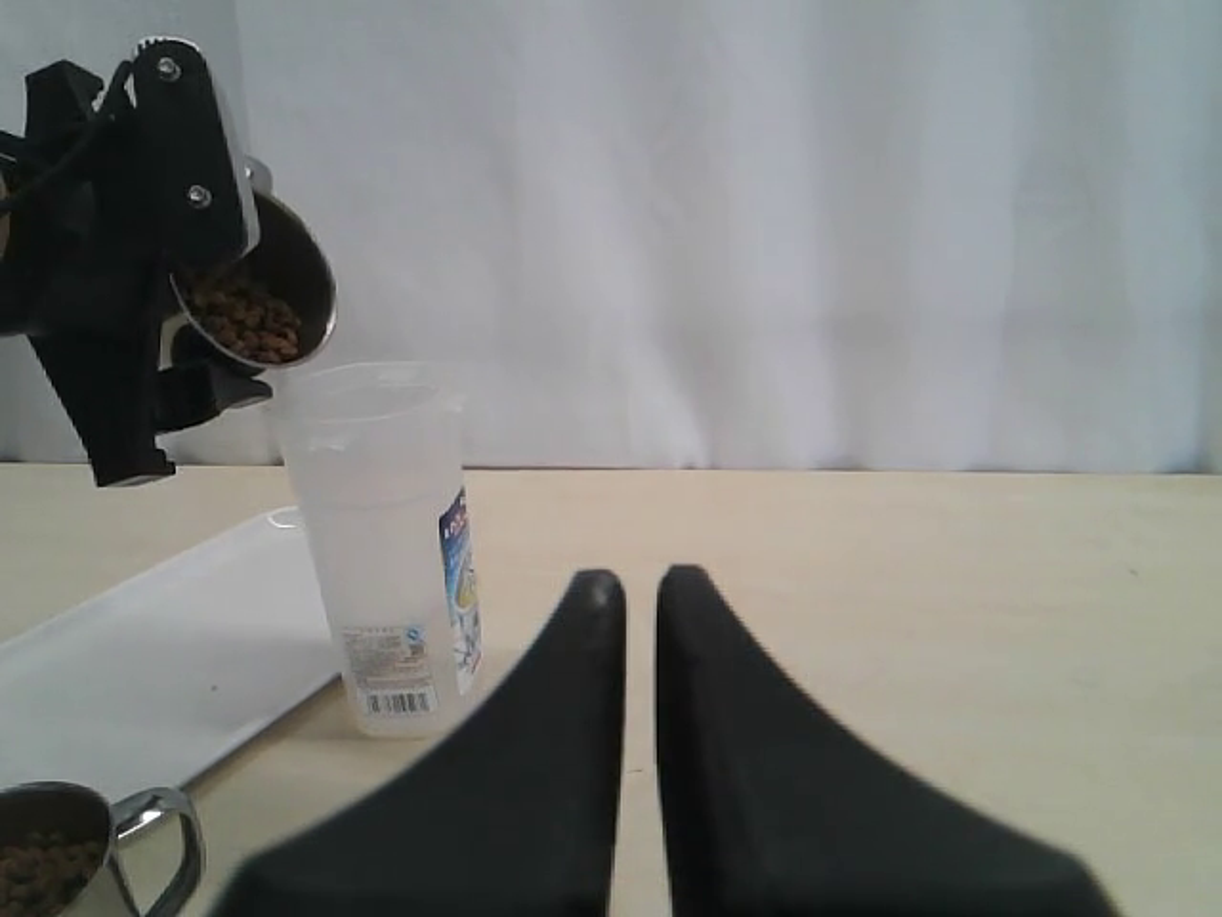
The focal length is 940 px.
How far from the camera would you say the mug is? About 326 millimeters.
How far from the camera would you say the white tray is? About 515 millimeters.
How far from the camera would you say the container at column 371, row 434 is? About 381 millimeters.
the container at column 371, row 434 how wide About 69 millimeters.
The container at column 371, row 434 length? About 175 millimeters.
